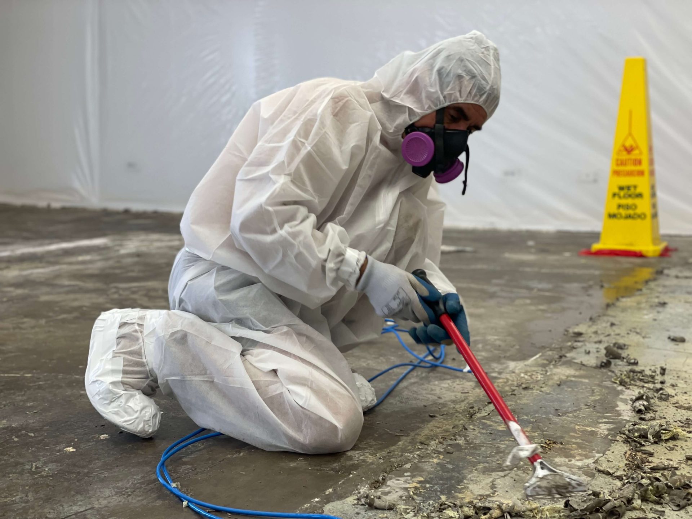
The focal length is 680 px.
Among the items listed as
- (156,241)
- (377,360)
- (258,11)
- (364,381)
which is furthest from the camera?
(258,11)

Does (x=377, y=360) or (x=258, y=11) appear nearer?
(x=377, y=360)

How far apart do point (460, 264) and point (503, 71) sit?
2865 mm

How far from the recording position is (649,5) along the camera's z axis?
5914mm

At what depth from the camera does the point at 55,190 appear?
9219 millimetres

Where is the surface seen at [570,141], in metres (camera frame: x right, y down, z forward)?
(2.08, -1.09, 6.35)

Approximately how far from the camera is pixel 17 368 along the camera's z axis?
223 centimetres

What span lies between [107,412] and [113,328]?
21 centimetres

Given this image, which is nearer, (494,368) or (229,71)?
(494,368)

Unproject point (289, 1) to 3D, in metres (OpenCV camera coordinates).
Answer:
(-0.62, -2.82, 7.48)

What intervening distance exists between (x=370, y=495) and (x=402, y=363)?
1061 millimetres

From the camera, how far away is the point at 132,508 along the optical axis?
130 centimetres

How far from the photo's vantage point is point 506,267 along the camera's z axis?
4344 millimetres

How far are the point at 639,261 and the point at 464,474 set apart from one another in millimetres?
3584

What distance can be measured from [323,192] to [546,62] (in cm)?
535

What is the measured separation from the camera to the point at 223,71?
25.9 feet

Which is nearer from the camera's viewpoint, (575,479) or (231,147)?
(575,479)

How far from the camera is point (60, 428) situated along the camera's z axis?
173 cm

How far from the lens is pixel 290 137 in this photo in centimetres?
158

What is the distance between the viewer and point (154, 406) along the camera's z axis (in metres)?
1.67

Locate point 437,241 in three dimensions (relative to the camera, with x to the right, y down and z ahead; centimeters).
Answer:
(27, -5, 206)

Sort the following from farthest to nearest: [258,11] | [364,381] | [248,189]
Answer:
[258,11] → [364,381] → [248,189]

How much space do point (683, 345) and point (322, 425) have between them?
5.28 ft
